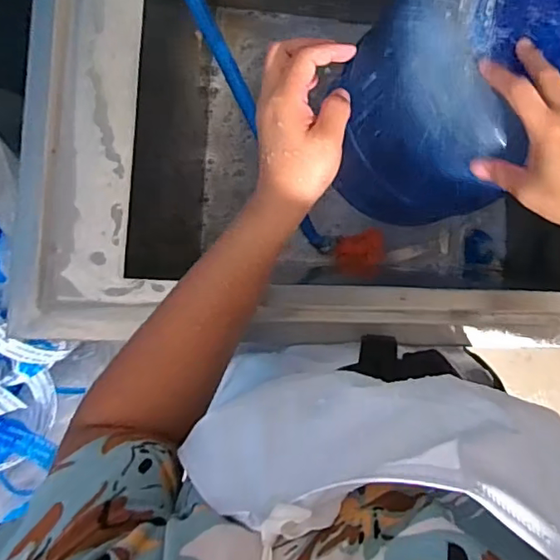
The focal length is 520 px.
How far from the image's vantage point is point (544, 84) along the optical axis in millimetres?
357

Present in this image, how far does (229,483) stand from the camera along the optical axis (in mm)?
296

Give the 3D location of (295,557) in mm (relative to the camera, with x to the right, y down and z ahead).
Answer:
(11, 117, 247)

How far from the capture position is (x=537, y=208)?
367mm

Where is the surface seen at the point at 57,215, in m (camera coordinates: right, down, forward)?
(-0.207, -0.069, 0.567)

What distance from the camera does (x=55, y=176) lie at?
55.9 cm

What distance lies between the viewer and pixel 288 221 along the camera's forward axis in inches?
15.63

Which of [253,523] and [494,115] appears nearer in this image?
[253,523]

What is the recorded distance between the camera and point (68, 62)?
0.555 m

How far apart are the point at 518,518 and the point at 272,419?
14.7 cm

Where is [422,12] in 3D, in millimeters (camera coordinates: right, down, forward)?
(115, -217, 386)

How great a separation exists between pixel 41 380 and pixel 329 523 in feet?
1.864

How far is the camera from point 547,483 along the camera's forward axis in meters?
0.255

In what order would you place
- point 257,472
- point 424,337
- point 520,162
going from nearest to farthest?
1. point 257,472
2. point 520,162
3. point 424,337

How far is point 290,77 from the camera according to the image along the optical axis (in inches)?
14.43

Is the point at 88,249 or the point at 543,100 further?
the point at 88,249

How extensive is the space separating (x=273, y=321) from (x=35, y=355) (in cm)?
29.7

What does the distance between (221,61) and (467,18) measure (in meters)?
0.328

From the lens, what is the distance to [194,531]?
0.842 feet

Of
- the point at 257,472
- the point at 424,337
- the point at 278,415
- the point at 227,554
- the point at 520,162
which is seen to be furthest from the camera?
the point at 424,337

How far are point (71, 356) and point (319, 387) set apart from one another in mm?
499

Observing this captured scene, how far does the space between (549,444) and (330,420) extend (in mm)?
127

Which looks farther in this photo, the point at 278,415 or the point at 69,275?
the point at 69,275
